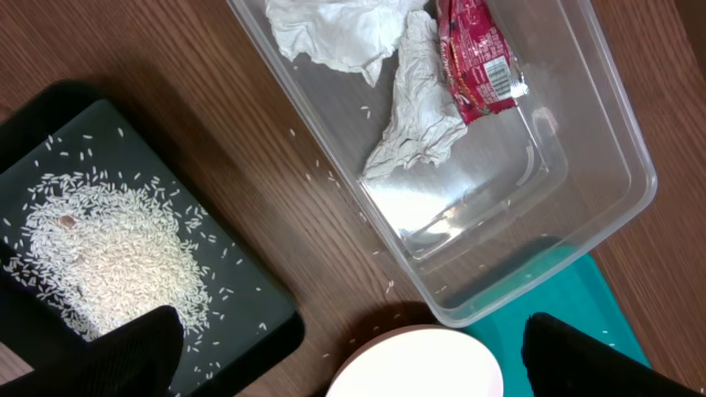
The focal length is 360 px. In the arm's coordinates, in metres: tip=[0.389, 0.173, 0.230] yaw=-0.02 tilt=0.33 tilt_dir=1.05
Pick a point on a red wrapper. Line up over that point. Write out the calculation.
Red wrapper: pixel (477, 53)
Spot straight below the gripper: (311, 192)
Offset right in the picture ≈ 0.128 m
Offset up in the picture ≈ 0.117 m
Picture right, in the arm's axes = (cos(yaw), sin(yaw)) = (cos(-0.02), sin(-0.02)) = (1.000, -0.020)
Picture up, in the arm's axes = (-sin(yaw), cos(yaw)) = (0.020, 1.000)
Move = offset right × picture right + offset up × picture up = 0.128 × (1.000, -0.020) + 0.117 × (0.020, 1.000) = (0.130, 0.114) m
Target = tip + move = (0.389, 0.173) + (0.130, 0.114) = (0.519, 0.287) m
Length of the move = √(0.130² + 0.114²) = 0.173 m
Lined up to begin with (within 0.02 m)? 0.173 ≥ 0.02, so no
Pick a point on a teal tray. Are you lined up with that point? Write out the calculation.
Teal tray: pixel (575, 297)
Spot straight below the gripper: (311, 192)
Offset right in the picture ≈ 0.278 m
Offset up in the picture ≈ -0.115 m
Picture right, in the arm's axes = (cos(yaw), sin(yaw)) = (cos(-0.02), sin(-0.02)) = (1.000, -0.020)
Picture up, in the arm's axes = (-sin(yaw), cos(yaw)) = (0.020, 1.000)
Move = offset right × picture right + offset up × picture up = 0.278 × (1.000, -0.020) + (-0.115) × (0.020, 1.000) = (0.276, -0.121) m
Target = tip + move = (0.389, 0.173) + (0.276, -0.121) = (0.665, 0.052) m
Length of the move = √(0.276² + (-0.121)²) = 0.301 m
Lined up (within 0.02 m)? 0.301 ≥ 0.02, so no
